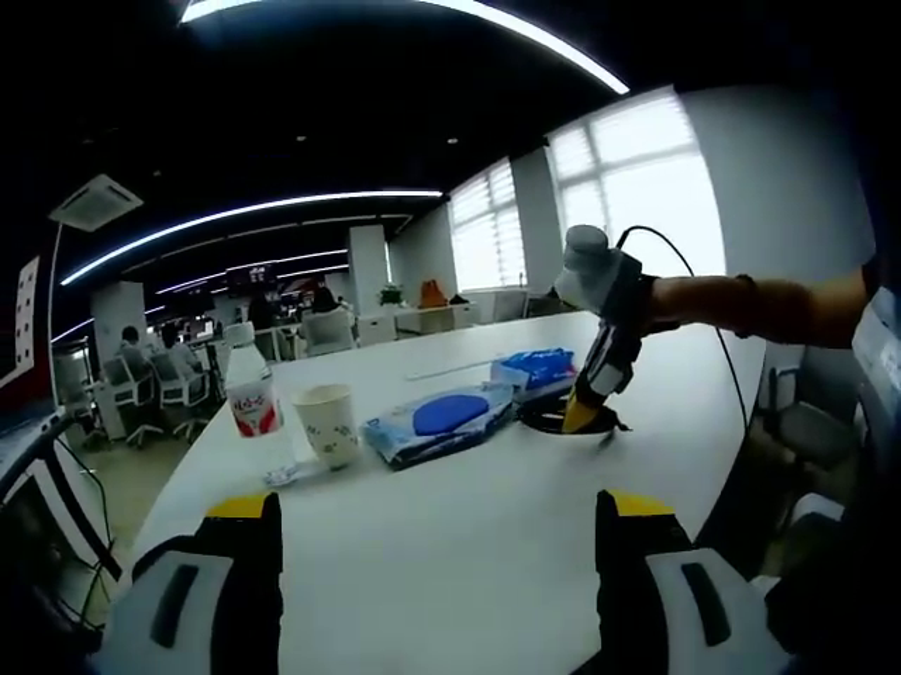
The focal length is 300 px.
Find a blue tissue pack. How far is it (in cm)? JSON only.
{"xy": [424, 429], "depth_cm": 35.6}
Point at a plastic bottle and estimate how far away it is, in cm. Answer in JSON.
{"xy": [251, 394], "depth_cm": 24.9}
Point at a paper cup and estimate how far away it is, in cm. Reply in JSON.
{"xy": [324, 408], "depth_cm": 28.9}
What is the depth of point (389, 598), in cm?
14.1
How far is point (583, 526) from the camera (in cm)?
18.2
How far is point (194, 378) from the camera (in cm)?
211.2
